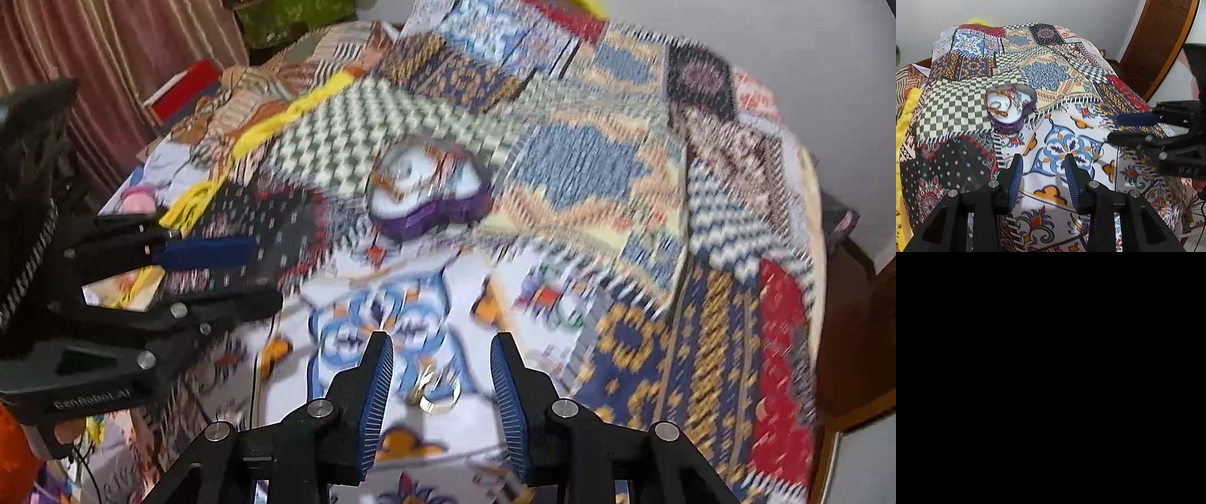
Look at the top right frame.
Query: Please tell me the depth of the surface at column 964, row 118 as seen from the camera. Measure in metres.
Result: 0.231 metres
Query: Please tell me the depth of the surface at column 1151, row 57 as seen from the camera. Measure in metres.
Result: 1.326 metres
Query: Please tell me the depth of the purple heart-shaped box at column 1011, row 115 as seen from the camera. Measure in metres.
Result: 0.234 metres
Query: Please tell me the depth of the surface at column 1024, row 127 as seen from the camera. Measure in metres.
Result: 0.254 metres
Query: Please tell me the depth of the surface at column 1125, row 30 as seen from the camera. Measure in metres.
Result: 1.515 metres
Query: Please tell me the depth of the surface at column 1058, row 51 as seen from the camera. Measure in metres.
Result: 0.473 metres
